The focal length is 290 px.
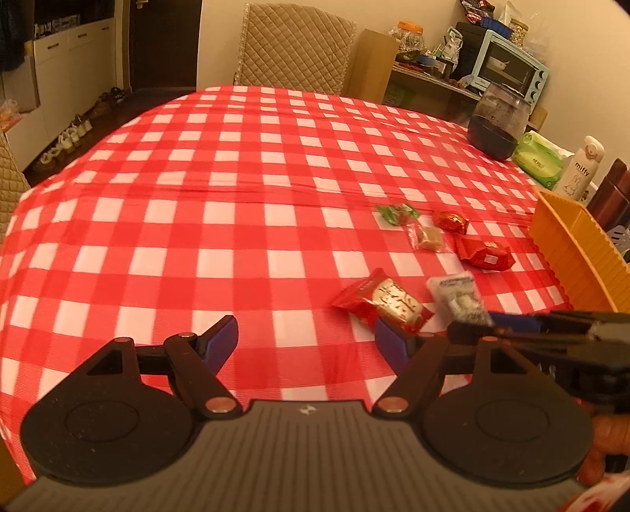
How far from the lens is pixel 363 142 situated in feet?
1.362

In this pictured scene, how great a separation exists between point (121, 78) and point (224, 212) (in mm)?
3049

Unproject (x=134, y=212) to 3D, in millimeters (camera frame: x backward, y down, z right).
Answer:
(-234, -33, -156)

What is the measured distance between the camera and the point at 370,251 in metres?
0.256

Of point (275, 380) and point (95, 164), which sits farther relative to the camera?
point (95, 164)

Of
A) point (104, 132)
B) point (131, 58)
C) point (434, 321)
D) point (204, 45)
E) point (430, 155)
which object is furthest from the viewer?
point (131, 58)

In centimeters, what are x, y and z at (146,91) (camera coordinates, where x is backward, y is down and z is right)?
(-234.3, -158.3, -161.4)

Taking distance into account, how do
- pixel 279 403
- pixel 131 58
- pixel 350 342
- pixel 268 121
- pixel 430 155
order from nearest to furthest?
pixel 279 403, pixel 350 342, pixel 268 121, pixel 430 155, pixel 131 58

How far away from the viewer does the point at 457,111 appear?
1.223 meters

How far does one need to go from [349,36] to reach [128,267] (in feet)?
3.728

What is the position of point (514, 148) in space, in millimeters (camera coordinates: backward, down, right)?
(-504, -223, 462)

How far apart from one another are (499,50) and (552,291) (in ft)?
3.950

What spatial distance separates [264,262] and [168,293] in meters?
0.078

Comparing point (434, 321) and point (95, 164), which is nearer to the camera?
point (434, 321)

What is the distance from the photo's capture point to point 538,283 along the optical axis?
0.274 m

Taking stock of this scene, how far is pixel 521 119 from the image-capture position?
17.94 inches

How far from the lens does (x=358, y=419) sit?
55 mm

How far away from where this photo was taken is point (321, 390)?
0.544 ft

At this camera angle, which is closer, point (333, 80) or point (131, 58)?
point (333, 80)

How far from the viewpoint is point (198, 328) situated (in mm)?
179

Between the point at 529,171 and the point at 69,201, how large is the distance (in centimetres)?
86.1

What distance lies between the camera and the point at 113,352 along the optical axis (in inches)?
3.01

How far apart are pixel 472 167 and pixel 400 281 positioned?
0.351 meters
